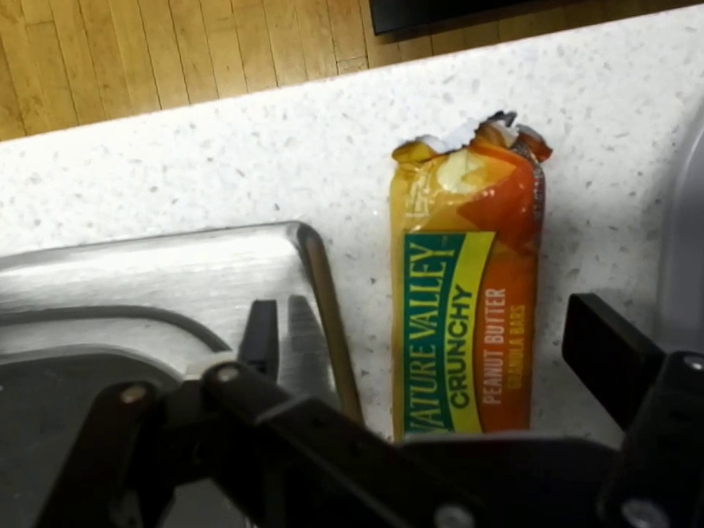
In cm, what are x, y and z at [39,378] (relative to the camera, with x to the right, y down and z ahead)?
(-20.1, 7.3, 33.3)

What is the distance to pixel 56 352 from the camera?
196 mm

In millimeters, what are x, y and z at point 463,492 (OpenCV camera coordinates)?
(15, 31, 74)

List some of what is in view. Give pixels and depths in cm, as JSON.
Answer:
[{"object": "orange bar", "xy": [468, 300], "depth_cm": 15.3}]

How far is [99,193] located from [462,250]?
122 millimetres

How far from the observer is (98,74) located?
1.013 m

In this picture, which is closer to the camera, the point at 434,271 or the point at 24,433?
the point at 434,271

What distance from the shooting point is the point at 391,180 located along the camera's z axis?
17.2 centimetres

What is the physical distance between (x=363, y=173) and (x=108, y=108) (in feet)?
3.342

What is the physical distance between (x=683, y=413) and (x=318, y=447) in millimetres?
61

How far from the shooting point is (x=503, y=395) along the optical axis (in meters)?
0.157

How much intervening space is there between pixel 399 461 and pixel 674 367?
0.230ft

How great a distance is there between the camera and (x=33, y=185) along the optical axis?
0.589 ft

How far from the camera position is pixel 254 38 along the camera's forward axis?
3.225ft

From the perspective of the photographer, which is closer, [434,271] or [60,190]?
[434,271]

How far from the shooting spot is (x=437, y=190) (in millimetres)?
150

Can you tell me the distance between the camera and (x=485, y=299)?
152mm

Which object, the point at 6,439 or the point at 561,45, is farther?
the point at 6,439
